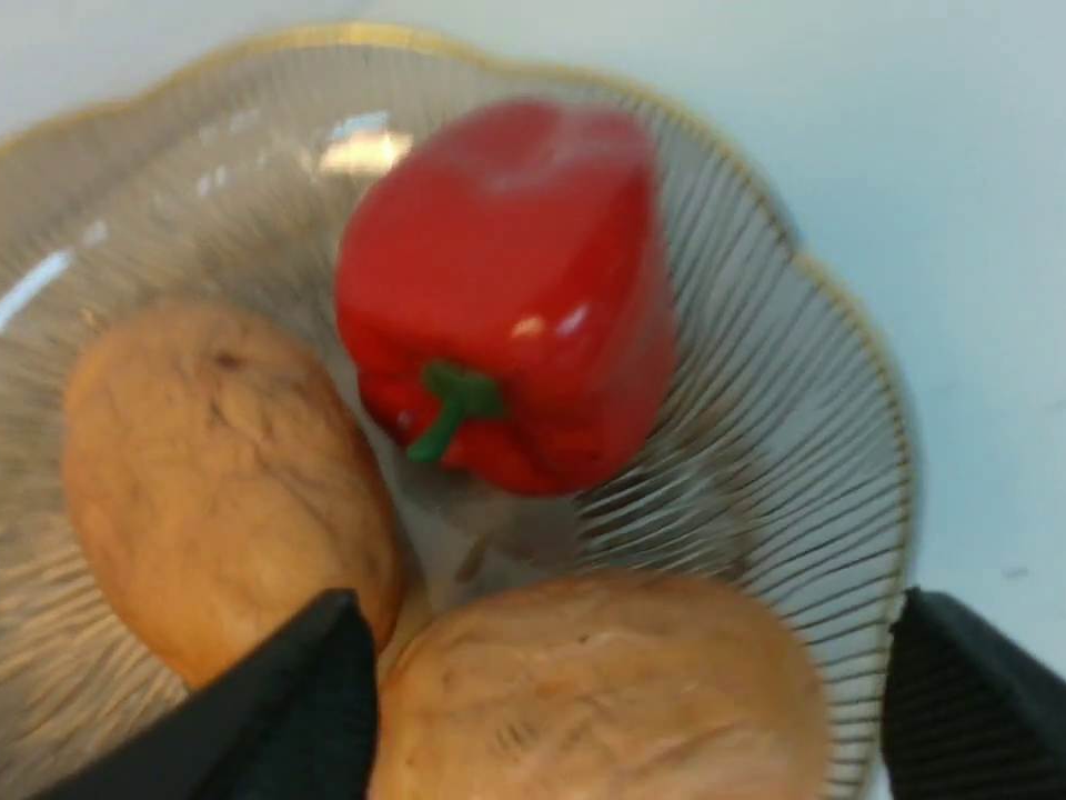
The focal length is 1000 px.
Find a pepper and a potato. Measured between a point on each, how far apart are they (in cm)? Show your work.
Pepper: pixel (508, 329), depth: about 20.6 cm
Potato: pixel (227, 490), depth: about 19.5 cm
Offset in the image plane: about 6.2 cm
Depth offset = 20.6 - 19.5 = 1.1 cm
Distance = sqrt(offset in the image plane^2 + depth offset^2) = sqrt(6.2^2 + 1.1^2) = 6.3 cm
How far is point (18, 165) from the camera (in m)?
0.254
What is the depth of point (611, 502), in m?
0.268
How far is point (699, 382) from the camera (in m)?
0.286
